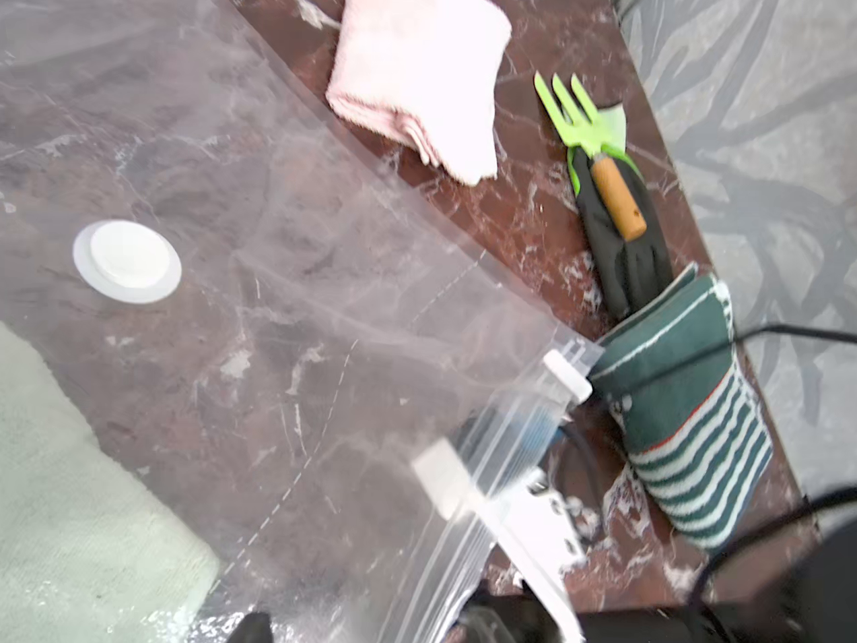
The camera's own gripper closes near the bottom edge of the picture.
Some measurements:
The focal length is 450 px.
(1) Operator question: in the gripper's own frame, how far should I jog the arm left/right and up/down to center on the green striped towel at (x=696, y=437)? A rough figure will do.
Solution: right 0.28 meters and down 0.13 meters
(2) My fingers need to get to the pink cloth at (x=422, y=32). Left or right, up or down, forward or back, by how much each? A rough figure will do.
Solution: right 0.05 meters, up 0.16 meters and forward 0.39 meters
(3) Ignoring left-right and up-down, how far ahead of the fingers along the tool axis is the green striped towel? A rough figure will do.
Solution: 0.26 meters
